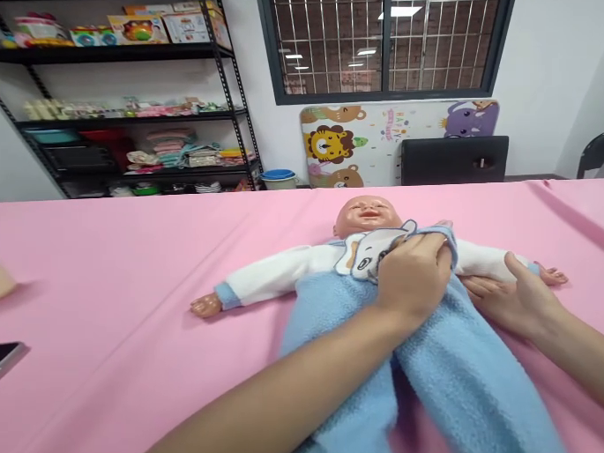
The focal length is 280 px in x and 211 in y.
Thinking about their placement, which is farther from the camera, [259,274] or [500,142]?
[500,142]

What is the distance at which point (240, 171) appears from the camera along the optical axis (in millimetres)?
2277

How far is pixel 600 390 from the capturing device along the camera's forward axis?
0.676ft

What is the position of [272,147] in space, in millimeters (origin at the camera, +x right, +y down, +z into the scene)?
(-231, -852, 2260)

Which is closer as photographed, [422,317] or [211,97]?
[422,317]

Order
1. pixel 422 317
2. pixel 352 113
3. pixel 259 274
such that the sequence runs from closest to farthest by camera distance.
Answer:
pixel 422 317 → pixel 259 274 → pixel 352 113

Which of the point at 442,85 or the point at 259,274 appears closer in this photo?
the point at 259,274

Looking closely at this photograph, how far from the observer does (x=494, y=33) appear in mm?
1606

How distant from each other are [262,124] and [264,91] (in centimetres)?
30.7

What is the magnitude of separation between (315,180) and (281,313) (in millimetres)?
2038

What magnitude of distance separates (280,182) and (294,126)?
577mm

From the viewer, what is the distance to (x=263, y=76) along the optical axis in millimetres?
1919

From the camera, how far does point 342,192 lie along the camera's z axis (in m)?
0.743

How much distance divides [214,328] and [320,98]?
87.49 inches

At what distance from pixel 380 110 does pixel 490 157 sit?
3.764 feet

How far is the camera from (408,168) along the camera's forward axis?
87.80 inches

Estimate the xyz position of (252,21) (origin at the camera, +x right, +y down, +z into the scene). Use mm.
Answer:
(-324, -1776, 1727)

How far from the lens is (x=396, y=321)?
0.240 meters

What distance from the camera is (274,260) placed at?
410mm

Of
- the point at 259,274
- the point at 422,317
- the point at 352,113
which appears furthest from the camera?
the point at 352,113

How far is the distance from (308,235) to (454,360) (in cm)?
35.9

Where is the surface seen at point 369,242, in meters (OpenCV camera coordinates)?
(0.082, 0.026, 0.336)

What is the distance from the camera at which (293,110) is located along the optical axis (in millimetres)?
2033
